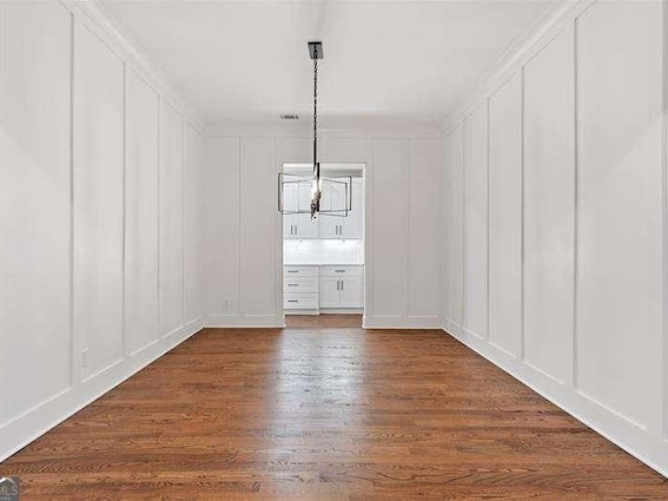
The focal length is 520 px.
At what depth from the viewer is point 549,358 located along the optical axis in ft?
12.4

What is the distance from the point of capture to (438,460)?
2646 millimetres

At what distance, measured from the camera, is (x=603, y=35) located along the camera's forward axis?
3.12 m

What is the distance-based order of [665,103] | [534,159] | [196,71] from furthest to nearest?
[196,71], [534,159], [665,103]

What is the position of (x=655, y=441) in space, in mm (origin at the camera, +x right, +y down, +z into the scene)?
(1580, 938, 2591)

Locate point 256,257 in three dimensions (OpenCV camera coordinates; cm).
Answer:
(-109, 10, 725)

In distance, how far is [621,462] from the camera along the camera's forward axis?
2.65m

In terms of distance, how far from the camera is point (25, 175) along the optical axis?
9.13 ft

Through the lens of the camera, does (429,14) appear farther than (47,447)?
Yes

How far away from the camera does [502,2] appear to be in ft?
11.9

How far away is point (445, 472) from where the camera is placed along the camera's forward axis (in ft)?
8.23

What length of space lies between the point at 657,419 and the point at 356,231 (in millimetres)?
7101

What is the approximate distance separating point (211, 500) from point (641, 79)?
2.94 metres

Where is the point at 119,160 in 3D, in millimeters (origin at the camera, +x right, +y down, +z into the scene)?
(-1713, -715, 4115)

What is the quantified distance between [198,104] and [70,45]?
293 centimetres

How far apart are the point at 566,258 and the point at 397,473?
193 cm

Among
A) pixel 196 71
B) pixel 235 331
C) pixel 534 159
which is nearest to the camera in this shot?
pixel 534 159

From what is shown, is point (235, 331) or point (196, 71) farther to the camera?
point (235, 331)

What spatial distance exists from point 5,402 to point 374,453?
74.8 inches

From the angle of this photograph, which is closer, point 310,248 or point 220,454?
point 220,454

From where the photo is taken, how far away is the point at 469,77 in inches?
205

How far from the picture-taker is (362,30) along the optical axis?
160 inches

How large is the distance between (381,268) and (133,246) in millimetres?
3703
